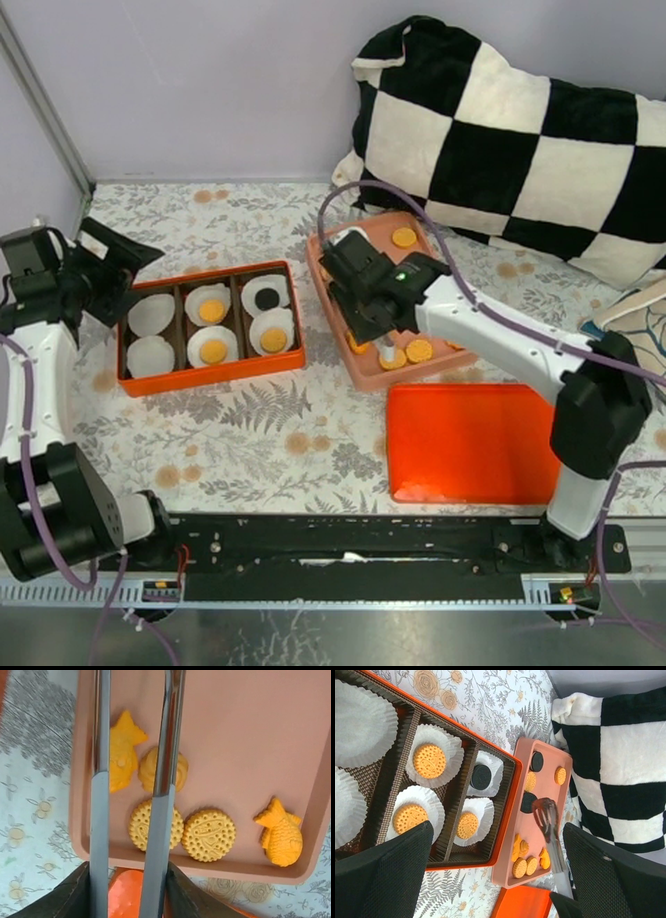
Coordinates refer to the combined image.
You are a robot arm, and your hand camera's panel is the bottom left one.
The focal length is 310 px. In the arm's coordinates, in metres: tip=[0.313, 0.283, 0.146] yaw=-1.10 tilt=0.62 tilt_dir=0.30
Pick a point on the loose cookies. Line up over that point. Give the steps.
Loose cookies: pixel (209, 835)
Where the gripper would land: (128, 866)
Gap right in the picture ~ 0.084 m
Gap up in the picture ~ -0.019 m (measured parallel to the ground, though from here the point appears above the landing spot)
Picture right, in the arm's axes = (cos(yaw), sin(yaw)) = (cos(-1.10), sin(-1.10)) = (0.454, -0.891)
Picture up, in the arm's axes = (-sin(yaw), cos(yaw)) = (0.891, 0.454)
Move = gap right * picture right + gap up * picture up = 0.084 * (0.454, -0.891) + (-0.019) * (0.891, 0.454) = (0.021, -0.083) m
Goal = tip + move = (0.313, 0.283) + (0.021, -0.083) = (0.334, 0.200) m
Distance to move = sqrt(0.021**2 + (-0.083)**2) = 0.086 m
Lined up already (within 0.02 m)? 0.086 >= 0.02, so no
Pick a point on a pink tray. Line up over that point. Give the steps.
Pink tray: pixel (265, 741)
Where the gripper would land: (128, 866)
Gap right in the picture ~ 0.133 m
Gap up in the picture ~ 0.061 m
Picture right, in the arm's axes = (cos(yaw), sin(yaw)) = (cos(-1.10), sin(-1.10)) = (0.454, -0.891)
Picture up, in the arm's axes = (-sin(yaw), cos(yaw)) = (0.891, 0.454)
Move = gap right * picture right + gap up * picture up = 0.133 * (0.454, -0.891) + 0.061 * (0.891, 0.454) = (0.115, -0.091) m
Goal = tip + move = (0.313, 0.283) + (0.115, -0.091) = (0.428, 0.192) m
Distance to move = sqrt(0.115**2 + (-0.091)**2) = 0.147 m
Lined up already (within 0.02 m)? 0.147 >= 0.02, so no
